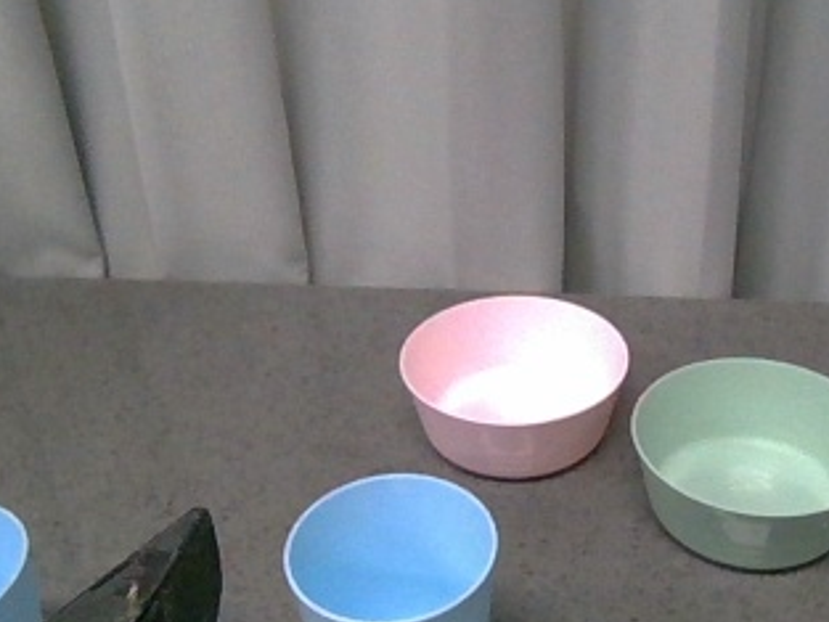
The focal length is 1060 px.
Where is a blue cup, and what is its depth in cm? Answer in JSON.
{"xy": [393, 551], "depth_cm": 42.6}
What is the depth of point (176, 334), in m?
0.662
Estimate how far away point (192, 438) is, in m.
0.572
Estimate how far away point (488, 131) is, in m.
0.646
